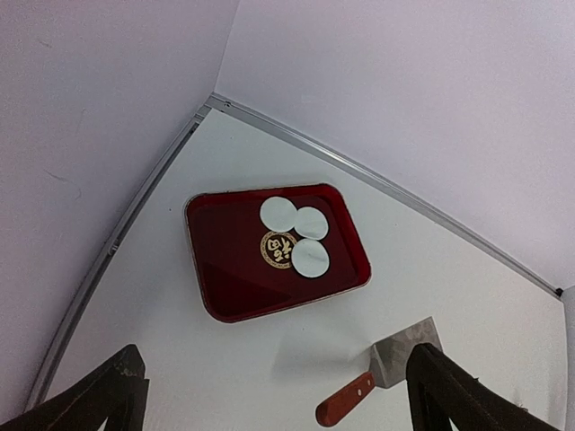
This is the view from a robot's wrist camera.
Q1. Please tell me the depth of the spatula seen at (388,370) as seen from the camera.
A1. roughly 37.4 cm

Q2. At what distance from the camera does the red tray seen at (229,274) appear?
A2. roughly 36.9 cm

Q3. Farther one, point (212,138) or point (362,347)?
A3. point (212,138)

